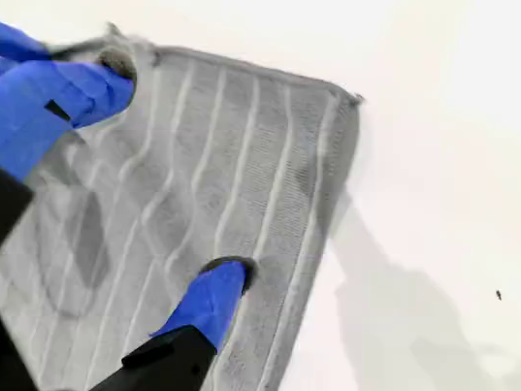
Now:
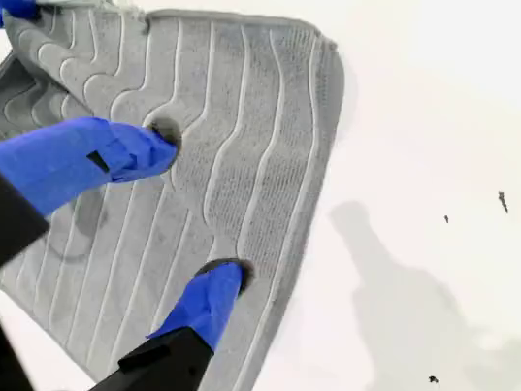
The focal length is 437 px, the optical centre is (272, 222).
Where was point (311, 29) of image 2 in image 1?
[338, 87]
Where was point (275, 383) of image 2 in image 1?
out of view
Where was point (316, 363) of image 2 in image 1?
out of view
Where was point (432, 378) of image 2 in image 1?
out of view
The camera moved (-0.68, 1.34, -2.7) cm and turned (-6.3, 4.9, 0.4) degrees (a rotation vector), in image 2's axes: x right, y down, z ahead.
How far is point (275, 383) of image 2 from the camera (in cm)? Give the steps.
Same point in image 1: out of view, so can't triangulate
Depth by eye ~ 25.6 cm
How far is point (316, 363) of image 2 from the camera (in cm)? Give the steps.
Same point in image 1: out of view, so can't triangulate
Depth by eye ~ 23.8 cm
